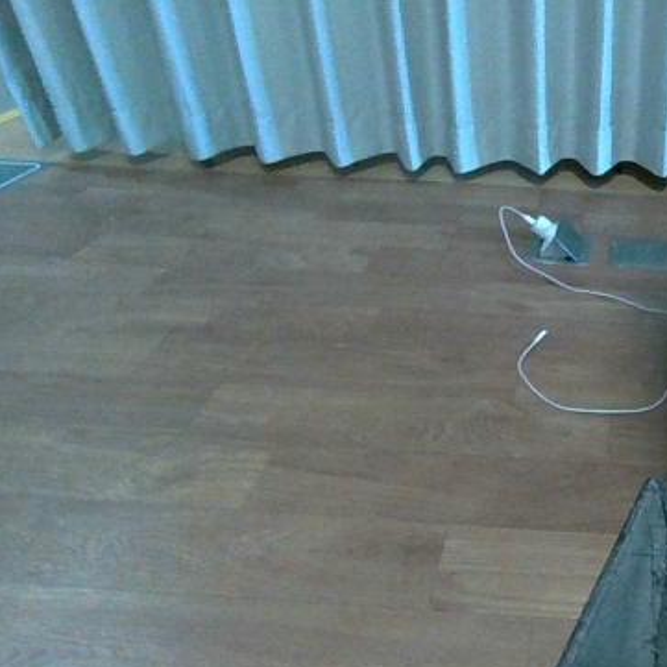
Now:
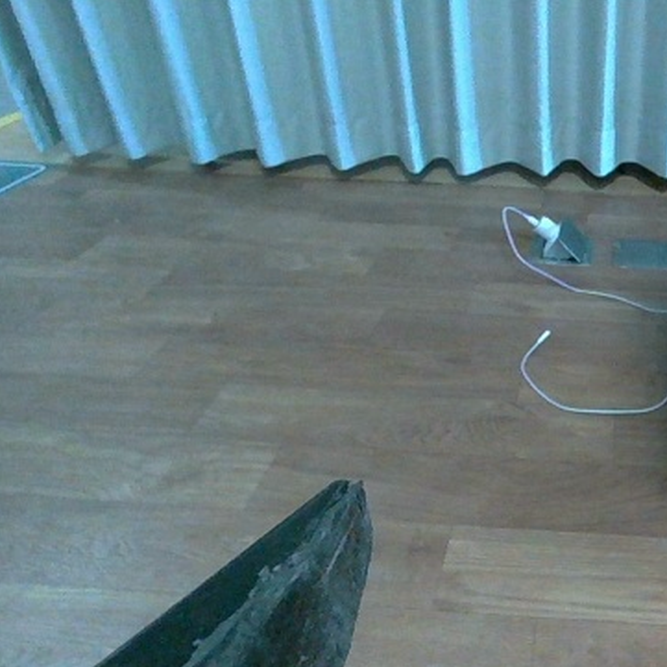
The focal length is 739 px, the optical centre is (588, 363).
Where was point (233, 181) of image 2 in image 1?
[230, 179]
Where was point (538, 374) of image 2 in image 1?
[535, 373]
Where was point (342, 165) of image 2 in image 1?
[340, 162]
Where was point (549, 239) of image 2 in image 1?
[546, 238]
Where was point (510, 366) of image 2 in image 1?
[507, 365]
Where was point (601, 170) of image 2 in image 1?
[598, 169]
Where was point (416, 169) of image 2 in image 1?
[414, 166]
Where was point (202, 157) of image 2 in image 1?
[201, 154]
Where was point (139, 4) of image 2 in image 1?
[136, 2]
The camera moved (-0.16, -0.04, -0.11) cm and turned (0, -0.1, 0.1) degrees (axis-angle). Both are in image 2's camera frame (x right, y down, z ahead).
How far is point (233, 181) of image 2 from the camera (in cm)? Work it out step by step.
Match in image 1: (230, 179)
Lens distortion: small
With the camera's turn undone = (230, 179) rotated by (0, 0.1, -0.1) degrees = (231, 180)
Disparity in x = 231 - 233 = -2 px, too small to triangulate
Depth ≈ 164.9 cm
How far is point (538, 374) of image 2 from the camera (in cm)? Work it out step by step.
Match in image 1: (535, 373)
Lens distortion: small
With the camera's turn undone = (535, 373) rotated by (0, 0.1, -0.1) degrees = (536, 373)
Disparity in x = 536 - 538 = -2 px, too small to triangulate
Depth ≈ 106.3 cm
